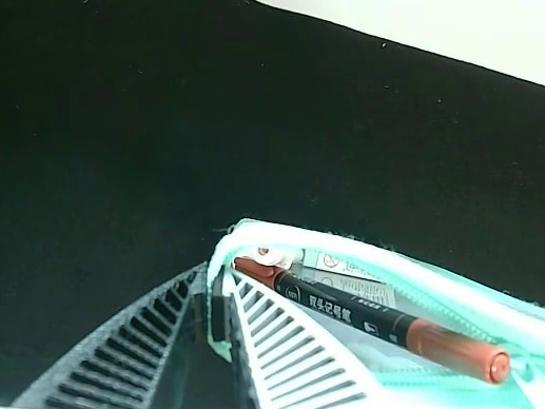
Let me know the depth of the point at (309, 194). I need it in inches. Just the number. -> 11.2
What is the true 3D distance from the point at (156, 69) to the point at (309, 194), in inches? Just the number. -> 4.7
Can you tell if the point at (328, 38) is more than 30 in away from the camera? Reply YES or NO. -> NO
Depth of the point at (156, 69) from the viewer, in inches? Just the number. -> 11.2
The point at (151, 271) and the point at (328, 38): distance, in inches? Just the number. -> 7.0
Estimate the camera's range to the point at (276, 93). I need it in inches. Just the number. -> 11.4
